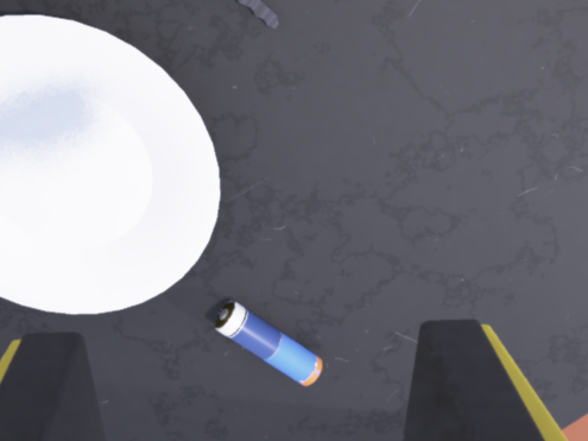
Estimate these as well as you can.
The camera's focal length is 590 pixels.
Relative to the camera, the spot at pixel (208, 258) sits at a depth of 0.312 m.
The camera sees the battery located at (267, 342) at a depth of 0.321 m.
In camera coordinates, the plate located at (52, 164) has a depth of 0.276 m.
The z-distance from the camera to the spot at pixel (303, 243) is 0.311 m.
